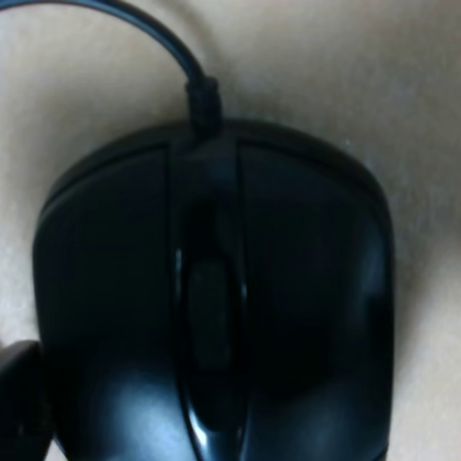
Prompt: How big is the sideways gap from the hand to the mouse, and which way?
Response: Left by 0.012 m.

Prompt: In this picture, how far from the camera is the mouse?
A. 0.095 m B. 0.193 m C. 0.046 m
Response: A

